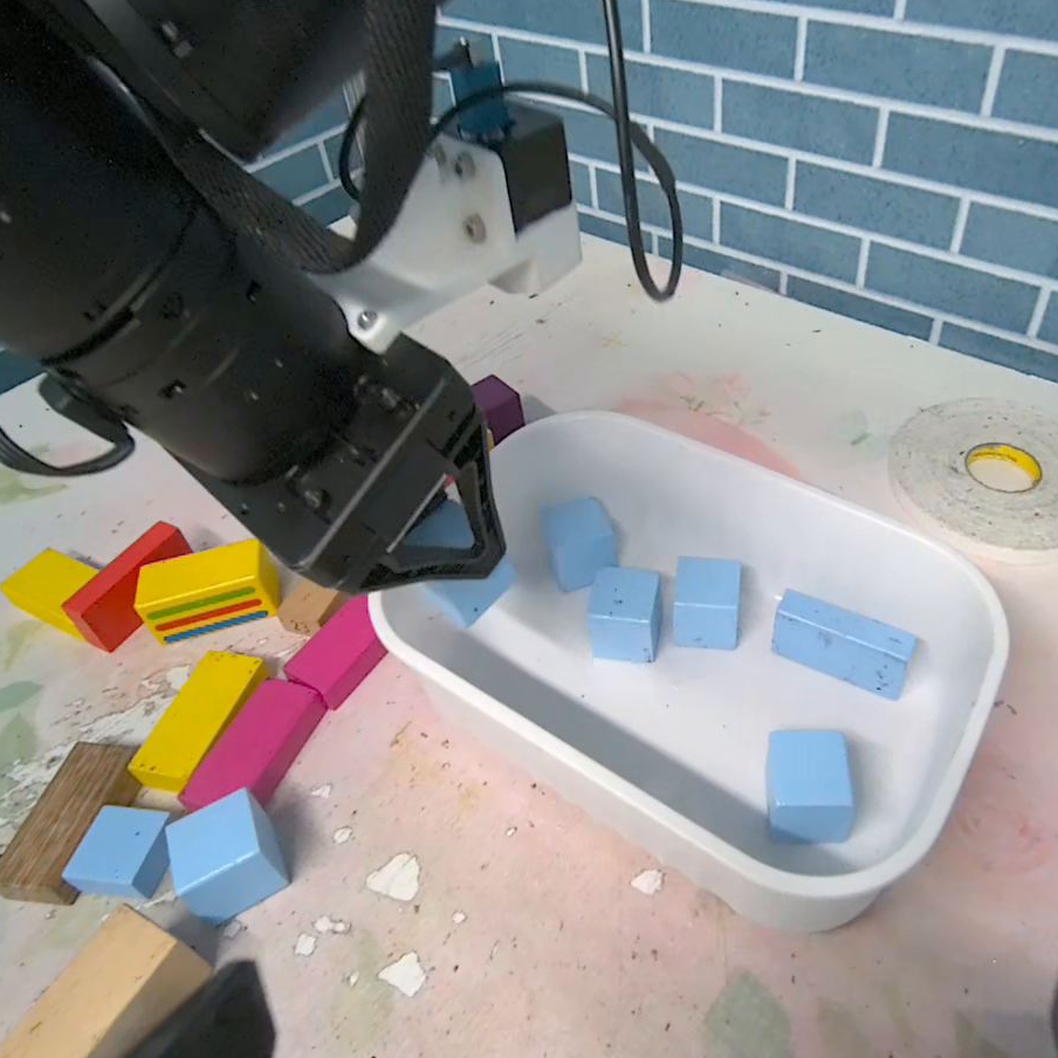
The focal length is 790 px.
I'm curious how wide the blue cube located at 806,768 is. A rough figure will do.
=> about 0.03 m
What is the depth value of the blue cube located at 806,768? A rough figure will do.
=> about 0.31 m
Depth comparison between the blue block located at 822,637 and the tape roll located at 970,441: which is farther?
=> the tape roll
For this image, determine the depth of the white plastic oblong tray located at 650,739. A rough figure will do.
=> about 0.36 m
